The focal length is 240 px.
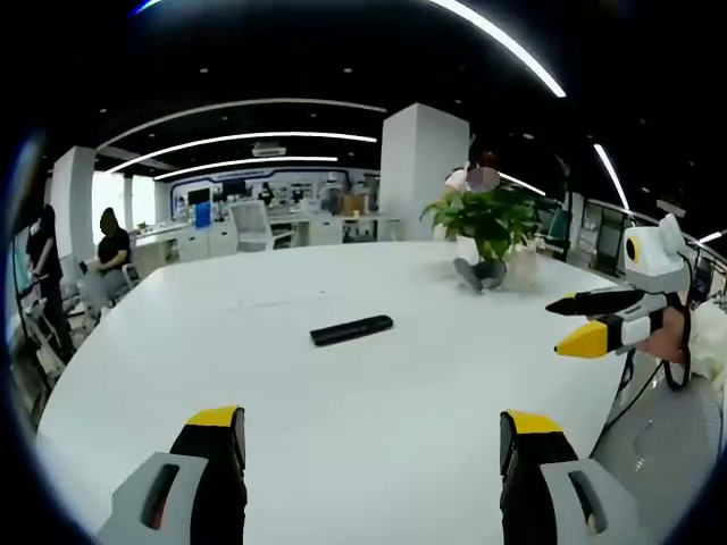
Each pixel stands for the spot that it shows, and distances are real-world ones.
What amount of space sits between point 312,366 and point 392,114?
4.07m

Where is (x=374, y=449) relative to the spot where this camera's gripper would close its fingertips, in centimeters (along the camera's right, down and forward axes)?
(0.1, 11.1, 8.4)

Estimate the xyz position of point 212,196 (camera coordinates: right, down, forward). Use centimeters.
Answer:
(-332.3, -192.7, 378.2)

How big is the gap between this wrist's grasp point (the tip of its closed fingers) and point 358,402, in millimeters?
169

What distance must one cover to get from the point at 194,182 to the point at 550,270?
19.772ft

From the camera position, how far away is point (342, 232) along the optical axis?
2681 mm

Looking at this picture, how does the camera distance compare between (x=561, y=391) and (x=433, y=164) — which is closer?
(x=561, y=391)

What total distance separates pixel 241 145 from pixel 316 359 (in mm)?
5558

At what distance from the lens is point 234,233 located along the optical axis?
6.942 ft

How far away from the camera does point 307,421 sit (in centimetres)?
23.5

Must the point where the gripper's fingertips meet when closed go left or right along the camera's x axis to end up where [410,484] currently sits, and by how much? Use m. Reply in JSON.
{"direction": "right", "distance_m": 0.034}

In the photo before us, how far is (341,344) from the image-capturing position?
38.3 cm

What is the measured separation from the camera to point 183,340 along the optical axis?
340 mm

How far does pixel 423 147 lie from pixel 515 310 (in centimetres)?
276.0

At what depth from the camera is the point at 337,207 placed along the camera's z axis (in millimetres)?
3015

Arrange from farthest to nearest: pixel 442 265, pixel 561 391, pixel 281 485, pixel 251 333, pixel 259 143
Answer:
pixel 259 143 > pixel 442 265 > pixel 251 333 > pixel 561 391 > pixel 281 485

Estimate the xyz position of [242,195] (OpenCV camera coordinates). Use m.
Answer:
(-2.794, -2.001, 4.170)

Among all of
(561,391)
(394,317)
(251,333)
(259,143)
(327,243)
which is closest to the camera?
(561,391)

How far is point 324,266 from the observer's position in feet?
2.63

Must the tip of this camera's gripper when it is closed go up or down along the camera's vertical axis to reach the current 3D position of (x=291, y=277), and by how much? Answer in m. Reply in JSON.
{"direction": "up", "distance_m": 0.092}

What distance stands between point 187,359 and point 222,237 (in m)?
2.28

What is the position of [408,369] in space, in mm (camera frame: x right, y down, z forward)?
(46, 113, 332)

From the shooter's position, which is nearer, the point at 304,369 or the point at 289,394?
the point at 289,394

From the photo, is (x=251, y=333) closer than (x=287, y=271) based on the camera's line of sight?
Yes

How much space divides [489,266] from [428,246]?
1.791ft

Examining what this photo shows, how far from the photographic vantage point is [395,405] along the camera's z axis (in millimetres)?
267

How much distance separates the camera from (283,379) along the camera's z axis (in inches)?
11.63
